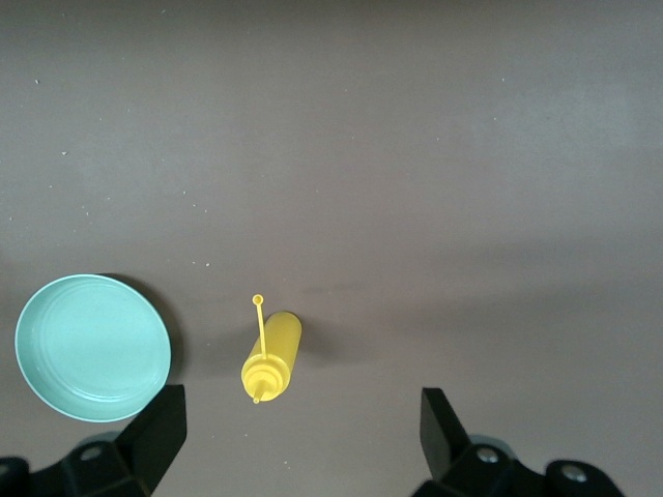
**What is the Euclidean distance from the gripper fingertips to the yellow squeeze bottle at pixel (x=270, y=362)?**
22.9 cm

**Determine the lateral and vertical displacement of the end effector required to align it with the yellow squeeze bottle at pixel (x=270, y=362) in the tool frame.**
4.7 cm left, then 7.3 cm down

